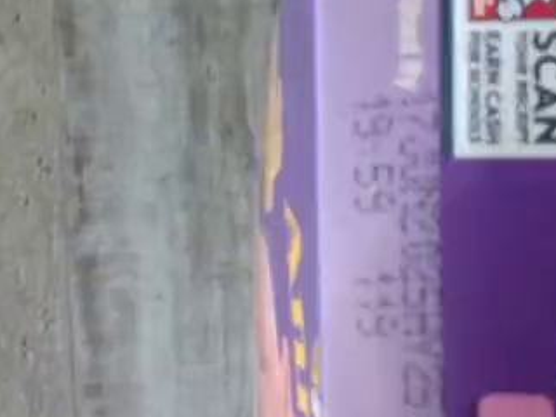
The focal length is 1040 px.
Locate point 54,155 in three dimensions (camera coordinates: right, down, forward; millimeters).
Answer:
(-86, -20, 397)

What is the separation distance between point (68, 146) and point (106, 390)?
0.311 feet

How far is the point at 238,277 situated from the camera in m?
0.41

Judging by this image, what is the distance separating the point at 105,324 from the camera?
0.40 m

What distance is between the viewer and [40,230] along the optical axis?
1.305ft

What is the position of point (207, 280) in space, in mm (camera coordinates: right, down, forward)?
(-27, 28, 405)

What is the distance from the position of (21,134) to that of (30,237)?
40 mm

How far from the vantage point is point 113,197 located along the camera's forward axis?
0.40 m

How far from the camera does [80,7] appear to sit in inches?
15.61

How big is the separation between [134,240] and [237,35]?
0.09m

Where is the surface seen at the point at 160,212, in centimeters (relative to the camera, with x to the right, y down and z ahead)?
(-4.5, 0.2, 40.2)

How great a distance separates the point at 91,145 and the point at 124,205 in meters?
0.03

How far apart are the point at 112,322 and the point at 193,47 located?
4.35 inches

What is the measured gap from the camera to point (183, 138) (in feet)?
1.32

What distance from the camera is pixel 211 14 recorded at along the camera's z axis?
1.317 ft

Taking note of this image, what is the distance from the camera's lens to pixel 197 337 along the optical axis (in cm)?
40.6

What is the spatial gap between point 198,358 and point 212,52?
11.8cm

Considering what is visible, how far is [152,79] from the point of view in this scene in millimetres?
400
